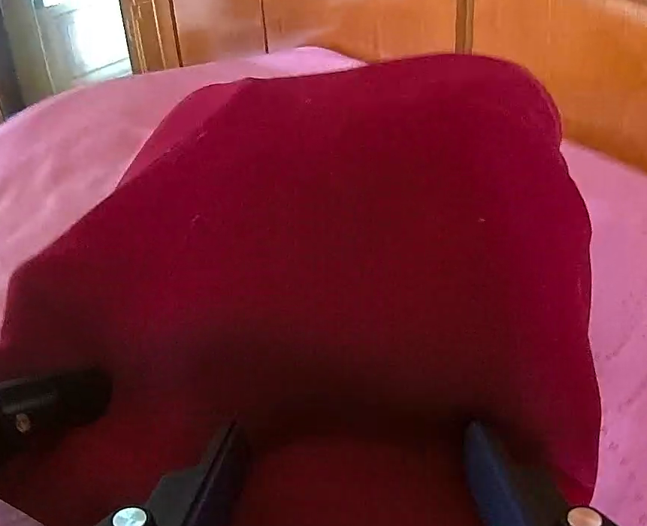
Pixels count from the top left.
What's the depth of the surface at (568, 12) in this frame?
approx. 35.3 centimeters

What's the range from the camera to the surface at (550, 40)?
approx. 38.4 centimeters

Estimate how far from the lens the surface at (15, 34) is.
approx. 268.9 centimeters

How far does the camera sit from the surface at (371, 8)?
approx. 54.1 centimeters

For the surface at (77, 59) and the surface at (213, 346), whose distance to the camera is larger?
the surface at (77, 59)

